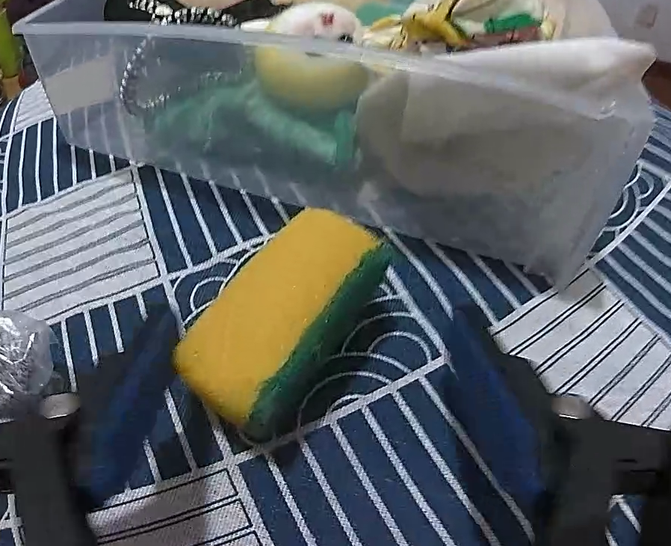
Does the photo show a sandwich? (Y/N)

N

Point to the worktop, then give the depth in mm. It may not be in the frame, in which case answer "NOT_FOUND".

(660,303), 146 mm

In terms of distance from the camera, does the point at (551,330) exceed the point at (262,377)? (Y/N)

Y

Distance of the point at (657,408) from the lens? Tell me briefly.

Maybe 123 mm.

